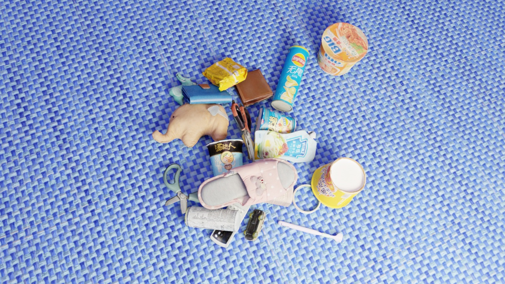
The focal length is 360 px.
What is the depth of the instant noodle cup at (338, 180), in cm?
104.4
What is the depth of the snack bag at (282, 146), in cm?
107.6
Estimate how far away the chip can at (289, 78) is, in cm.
116.2
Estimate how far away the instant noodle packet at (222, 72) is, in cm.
113.1
